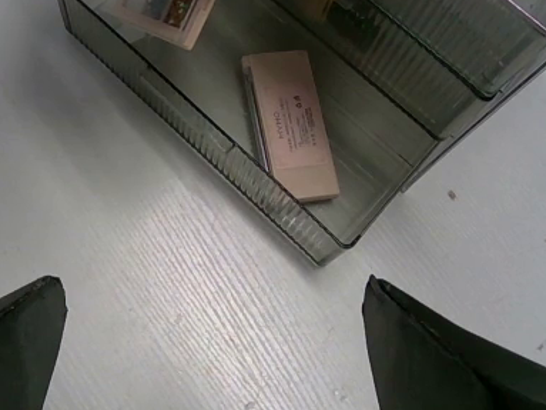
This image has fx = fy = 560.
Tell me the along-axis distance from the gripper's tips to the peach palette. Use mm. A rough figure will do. 200 millimetres
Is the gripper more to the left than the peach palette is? yes
